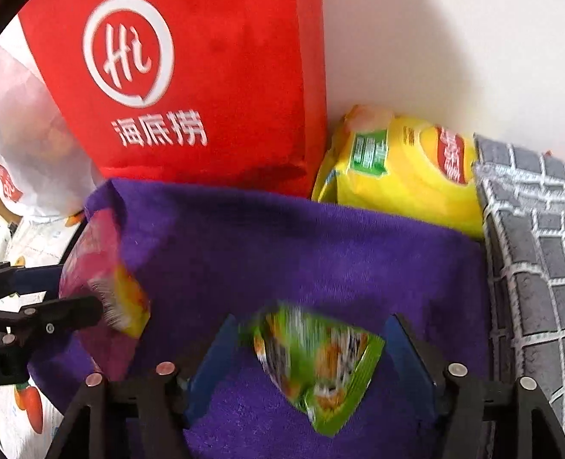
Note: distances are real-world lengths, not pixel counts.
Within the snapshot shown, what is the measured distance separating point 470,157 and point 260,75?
182mm

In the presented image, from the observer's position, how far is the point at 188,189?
20.2 centimetres

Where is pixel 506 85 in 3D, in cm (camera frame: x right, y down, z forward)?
(20.2, -14.3, 15.1)

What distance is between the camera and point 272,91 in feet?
0.406

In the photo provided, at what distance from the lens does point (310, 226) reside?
18.2 cm

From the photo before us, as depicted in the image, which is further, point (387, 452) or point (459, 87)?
point (459, 87)

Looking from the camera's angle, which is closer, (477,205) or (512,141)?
(477,205)

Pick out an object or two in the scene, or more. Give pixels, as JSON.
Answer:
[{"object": "green snack pack", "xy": [318, 363]}]

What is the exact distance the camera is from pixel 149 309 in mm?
168

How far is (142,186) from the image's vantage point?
0.706ft

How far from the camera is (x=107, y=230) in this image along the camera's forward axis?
165 mm

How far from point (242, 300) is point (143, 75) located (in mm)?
164

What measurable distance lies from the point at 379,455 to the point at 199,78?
0.778ft

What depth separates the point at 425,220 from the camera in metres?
0.171

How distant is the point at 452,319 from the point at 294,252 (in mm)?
116

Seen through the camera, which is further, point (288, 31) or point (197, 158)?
point (197, 158)

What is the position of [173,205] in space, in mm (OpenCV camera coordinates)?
(-95, -22, 214)

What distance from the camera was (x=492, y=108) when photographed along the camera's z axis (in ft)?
0.582
